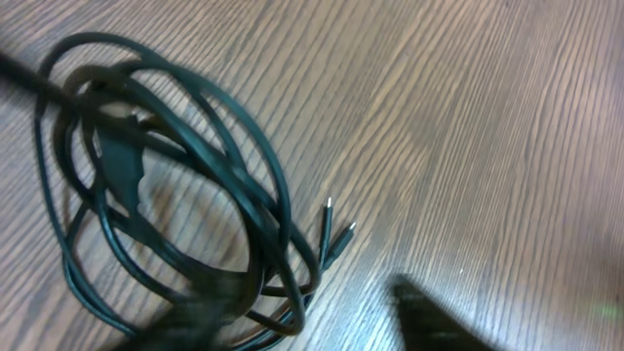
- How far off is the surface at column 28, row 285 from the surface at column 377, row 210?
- 9.3 inches.
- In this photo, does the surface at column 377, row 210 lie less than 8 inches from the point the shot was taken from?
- No.
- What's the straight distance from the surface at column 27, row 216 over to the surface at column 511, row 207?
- 15.0 inches.
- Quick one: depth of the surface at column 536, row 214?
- 12.1 inches.
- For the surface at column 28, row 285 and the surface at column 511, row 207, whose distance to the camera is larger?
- The surface at column 511, row 207.
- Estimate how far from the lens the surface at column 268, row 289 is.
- 8.6 inches.
